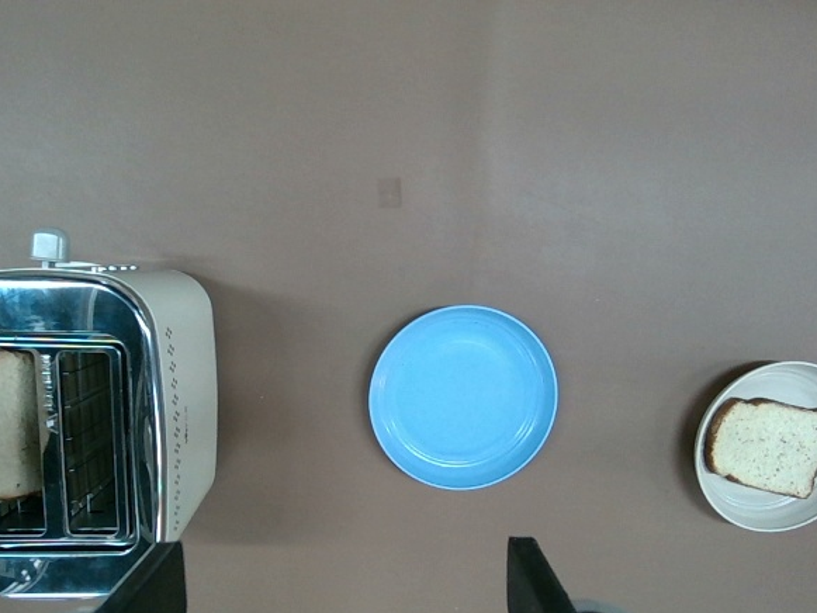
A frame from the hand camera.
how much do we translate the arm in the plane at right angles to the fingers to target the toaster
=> Left: 17.6 cm, then up: 4.8 cm.
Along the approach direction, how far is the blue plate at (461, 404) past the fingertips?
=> Around 41.9 cm.
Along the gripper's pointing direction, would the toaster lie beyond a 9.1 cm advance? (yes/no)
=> Yes.
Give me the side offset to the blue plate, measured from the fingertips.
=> Right: 9.3 cm.
